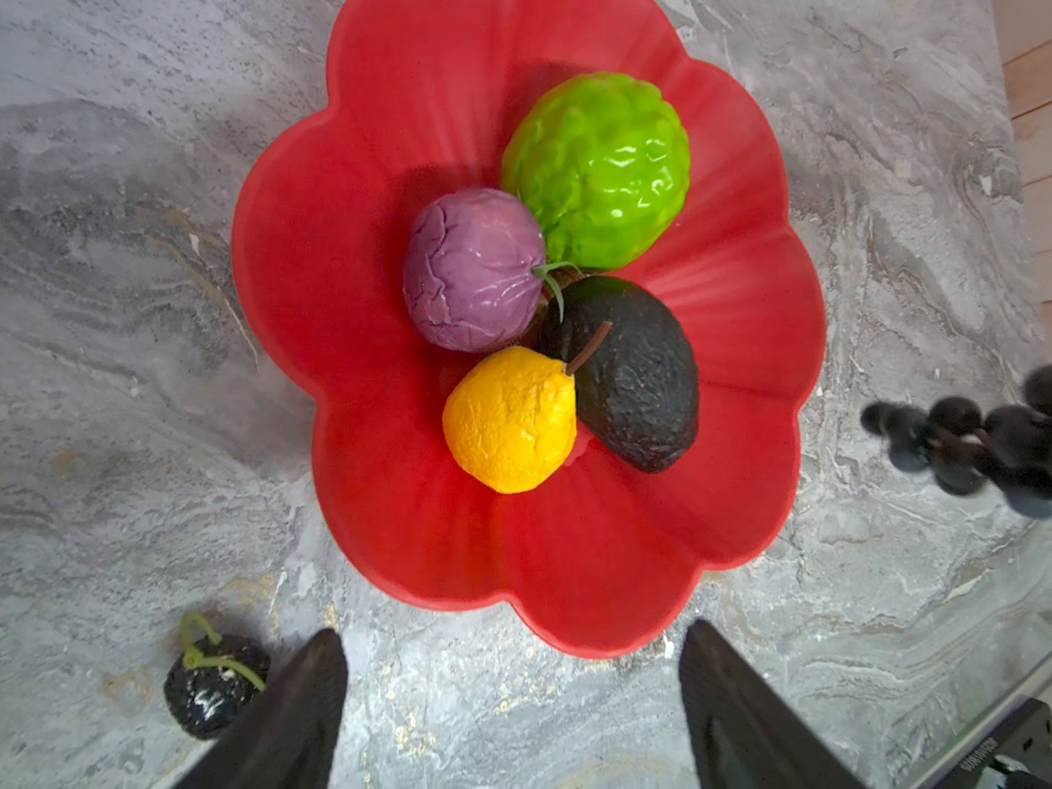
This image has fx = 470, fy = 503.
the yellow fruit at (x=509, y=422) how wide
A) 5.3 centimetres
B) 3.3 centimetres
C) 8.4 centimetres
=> A) 5.3 centimetres
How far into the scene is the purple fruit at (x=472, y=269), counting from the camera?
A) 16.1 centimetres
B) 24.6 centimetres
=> A) 16.1 centimetres
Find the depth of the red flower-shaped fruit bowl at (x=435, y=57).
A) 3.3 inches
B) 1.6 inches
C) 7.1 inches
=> C) 7.1 inches
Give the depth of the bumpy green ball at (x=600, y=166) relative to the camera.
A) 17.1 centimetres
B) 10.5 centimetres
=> A) 17.1 centimetres
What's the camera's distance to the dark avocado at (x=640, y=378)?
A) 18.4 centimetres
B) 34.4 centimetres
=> A) 18.4 centimetres
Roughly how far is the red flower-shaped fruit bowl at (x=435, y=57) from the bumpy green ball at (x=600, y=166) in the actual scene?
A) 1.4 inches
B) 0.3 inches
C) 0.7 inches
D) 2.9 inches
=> D) 2.9 inches
